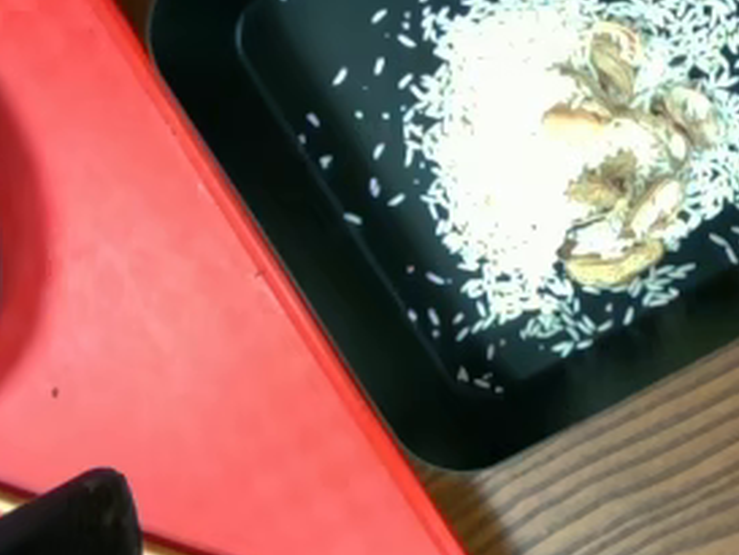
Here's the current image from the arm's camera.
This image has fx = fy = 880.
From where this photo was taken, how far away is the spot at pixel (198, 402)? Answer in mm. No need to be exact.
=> 362 millimetres.
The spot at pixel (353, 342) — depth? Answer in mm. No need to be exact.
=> 303 millimetres.
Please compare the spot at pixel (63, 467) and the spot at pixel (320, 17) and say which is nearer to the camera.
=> The spot at pixel (320, 17).
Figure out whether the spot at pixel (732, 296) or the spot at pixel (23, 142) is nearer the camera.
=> The spot at pixel (732, 296).
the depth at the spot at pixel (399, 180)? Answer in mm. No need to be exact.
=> 312 millimetres.
